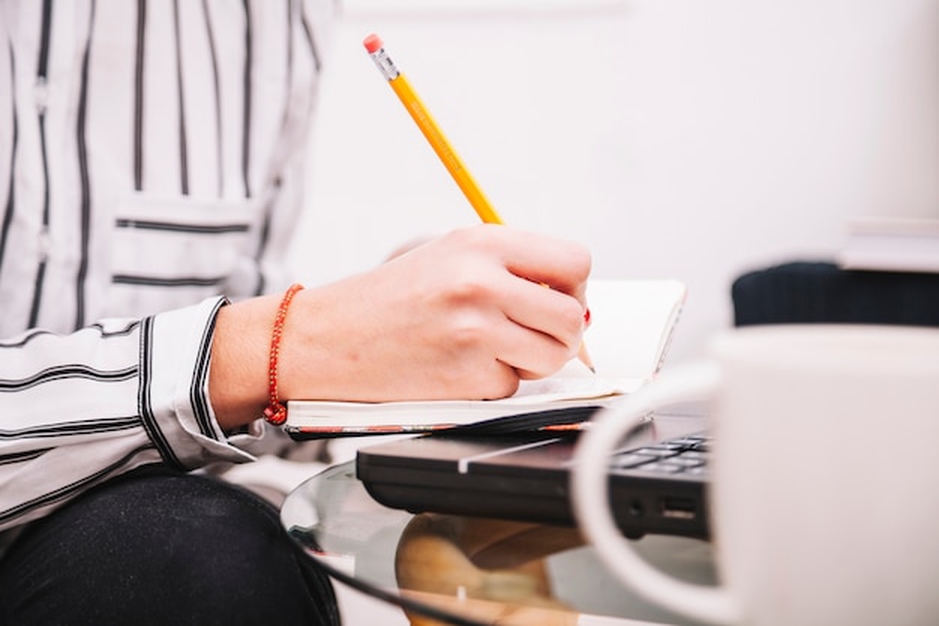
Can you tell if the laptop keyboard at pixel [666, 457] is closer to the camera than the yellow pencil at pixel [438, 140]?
Yes
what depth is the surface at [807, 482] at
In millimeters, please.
463mm
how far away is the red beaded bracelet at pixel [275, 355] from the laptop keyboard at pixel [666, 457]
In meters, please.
0.211m
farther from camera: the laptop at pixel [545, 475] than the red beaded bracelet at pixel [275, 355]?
No
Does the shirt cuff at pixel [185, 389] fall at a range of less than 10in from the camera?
No
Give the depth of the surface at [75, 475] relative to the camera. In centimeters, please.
71.9cm
